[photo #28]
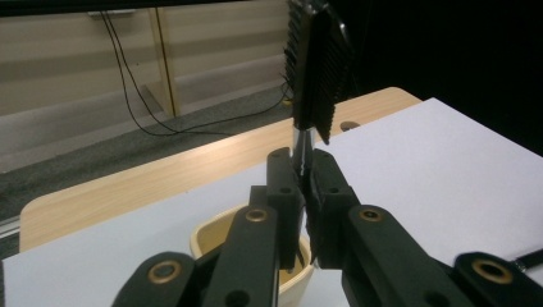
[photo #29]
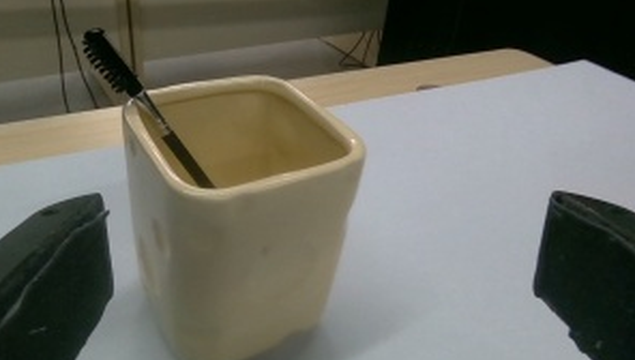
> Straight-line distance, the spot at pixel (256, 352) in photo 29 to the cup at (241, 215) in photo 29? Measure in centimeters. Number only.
9
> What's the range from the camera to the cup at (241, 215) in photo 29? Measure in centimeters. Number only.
16
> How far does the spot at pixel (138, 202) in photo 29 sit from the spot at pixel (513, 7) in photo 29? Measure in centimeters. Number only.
136
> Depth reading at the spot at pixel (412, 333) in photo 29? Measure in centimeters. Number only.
25
